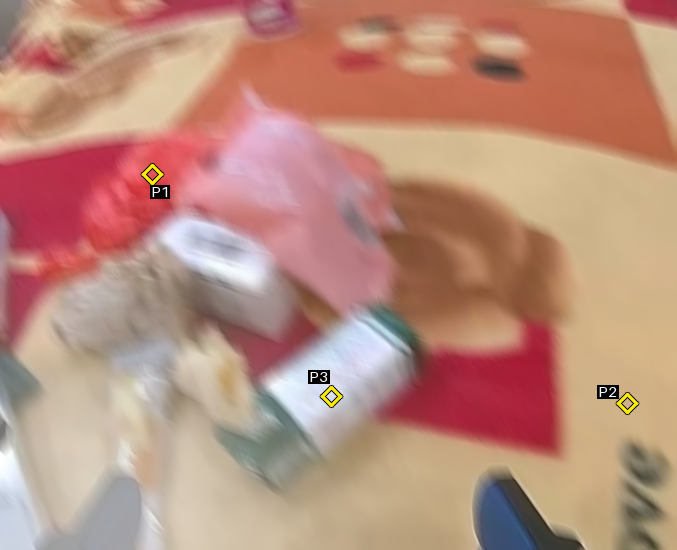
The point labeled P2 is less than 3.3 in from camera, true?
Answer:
No
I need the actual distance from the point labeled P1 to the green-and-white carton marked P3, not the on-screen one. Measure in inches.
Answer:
5.6 in
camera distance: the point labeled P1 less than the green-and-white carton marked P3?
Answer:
No
